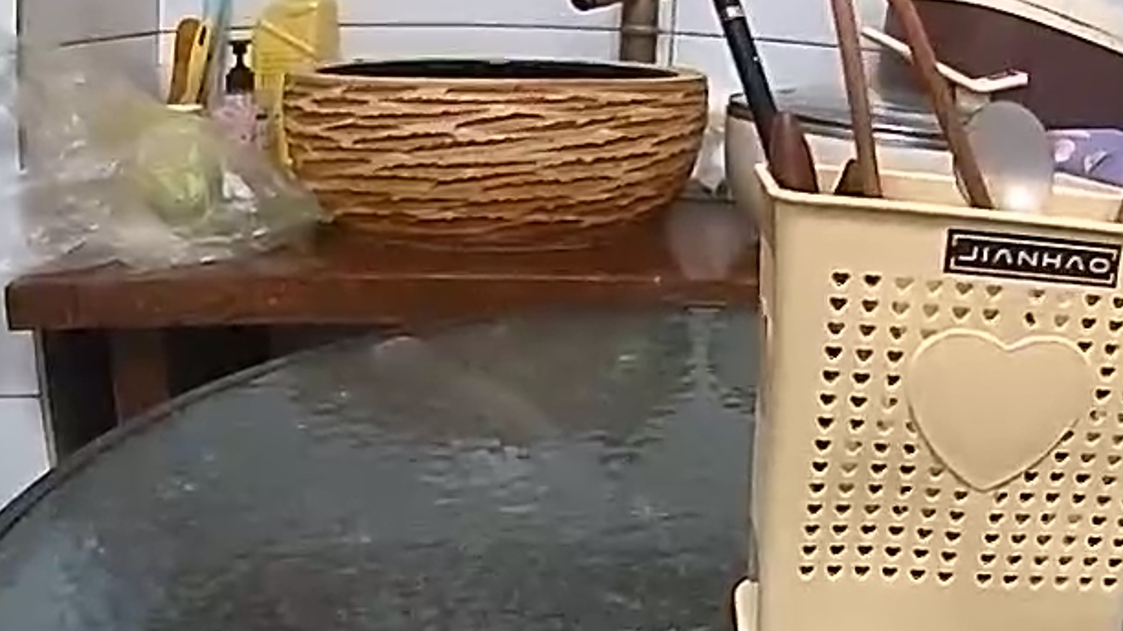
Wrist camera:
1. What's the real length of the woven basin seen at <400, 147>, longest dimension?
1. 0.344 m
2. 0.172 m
1.
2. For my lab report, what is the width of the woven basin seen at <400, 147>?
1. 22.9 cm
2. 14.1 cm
2.
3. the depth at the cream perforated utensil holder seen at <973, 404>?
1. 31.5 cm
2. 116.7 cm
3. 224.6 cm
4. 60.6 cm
1.
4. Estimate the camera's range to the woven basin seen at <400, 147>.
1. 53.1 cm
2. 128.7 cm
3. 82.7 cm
3.
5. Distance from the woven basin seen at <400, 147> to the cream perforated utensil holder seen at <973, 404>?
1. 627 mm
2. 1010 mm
1.
